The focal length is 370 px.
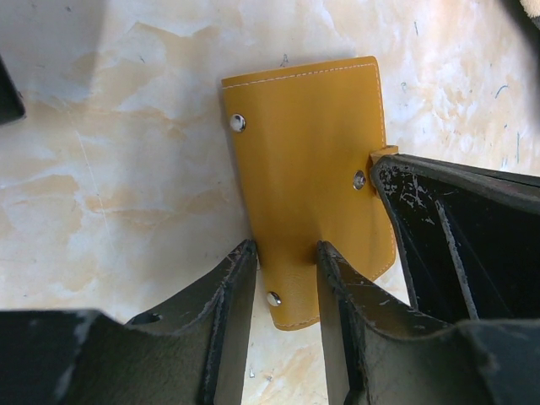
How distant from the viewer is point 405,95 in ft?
0.634

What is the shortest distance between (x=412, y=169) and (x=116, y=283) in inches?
4.50

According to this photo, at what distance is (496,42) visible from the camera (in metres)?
0.235

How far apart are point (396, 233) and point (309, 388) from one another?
101 mm

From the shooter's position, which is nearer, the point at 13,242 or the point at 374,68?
the point at 13,242

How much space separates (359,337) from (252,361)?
117mm

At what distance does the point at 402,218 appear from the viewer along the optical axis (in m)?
0.143

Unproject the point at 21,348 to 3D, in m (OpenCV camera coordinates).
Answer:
(-0.022, 0.013, 0.033)

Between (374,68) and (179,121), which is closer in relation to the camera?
(179,121)

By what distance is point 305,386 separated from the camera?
0.611 feet

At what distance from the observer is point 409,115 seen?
0.198m

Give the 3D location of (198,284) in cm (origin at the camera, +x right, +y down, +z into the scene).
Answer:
(-1.9, 2.2, 10.0)

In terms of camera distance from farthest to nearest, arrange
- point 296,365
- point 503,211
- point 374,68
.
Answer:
point 296,365
point 374,68
point 503,211

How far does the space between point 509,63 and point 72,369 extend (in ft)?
1.008

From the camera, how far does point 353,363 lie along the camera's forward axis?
0.067m

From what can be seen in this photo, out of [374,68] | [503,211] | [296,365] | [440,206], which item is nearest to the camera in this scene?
[503,211]

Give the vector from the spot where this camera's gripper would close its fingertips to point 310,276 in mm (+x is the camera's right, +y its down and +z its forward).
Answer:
(12, 12, 7)

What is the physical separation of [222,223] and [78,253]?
0.051 m

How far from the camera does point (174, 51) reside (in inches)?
4.91

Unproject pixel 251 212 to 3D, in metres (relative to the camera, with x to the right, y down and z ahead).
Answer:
(-0.007, 0.004, 0.144)

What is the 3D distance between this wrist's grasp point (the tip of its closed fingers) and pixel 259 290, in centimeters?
2.6

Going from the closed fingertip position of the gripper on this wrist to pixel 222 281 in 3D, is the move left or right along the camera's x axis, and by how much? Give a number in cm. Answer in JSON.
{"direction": "left", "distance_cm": 1.8}

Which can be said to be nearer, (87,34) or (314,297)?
(87,34)

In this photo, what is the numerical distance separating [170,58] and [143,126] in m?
0.025

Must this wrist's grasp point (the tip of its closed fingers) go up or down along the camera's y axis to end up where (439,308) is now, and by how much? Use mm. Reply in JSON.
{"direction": "down", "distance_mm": 18}

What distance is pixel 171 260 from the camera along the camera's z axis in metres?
0.136

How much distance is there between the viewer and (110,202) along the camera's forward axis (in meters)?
0.121
